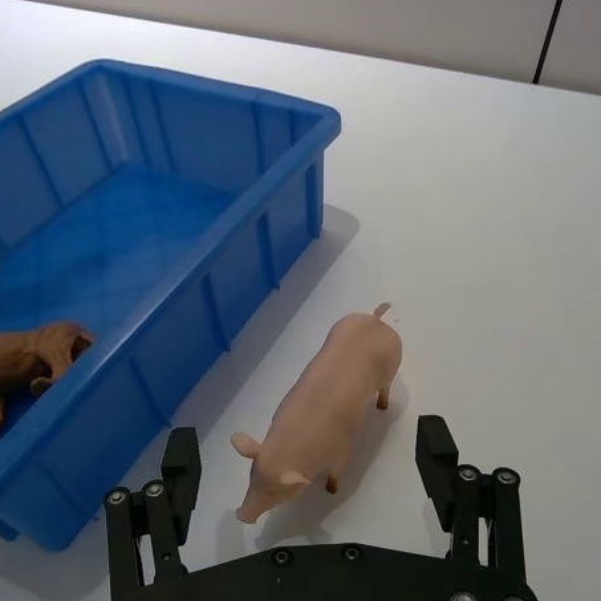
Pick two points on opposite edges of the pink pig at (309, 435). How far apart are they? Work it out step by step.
Physical size ≈ 8.9 cm
Opposite edges: (237, 515), (400, 337)
Size in the image = √((400 - 237)² + (515 - 337)²) = 241 px
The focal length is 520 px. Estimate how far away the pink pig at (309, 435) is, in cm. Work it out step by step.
Depth = focal length · physical size / size in the image = 520 · 8.9 / 241 = 19.2 cm
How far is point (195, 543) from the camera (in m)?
0.20
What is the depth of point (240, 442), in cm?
17.7
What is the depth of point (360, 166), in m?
0.36
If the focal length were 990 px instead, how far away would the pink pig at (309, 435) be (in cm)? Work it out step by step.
Depth = focal length · physical size / size in the image = 990 · 8.9 / 241 = 36.6 cm
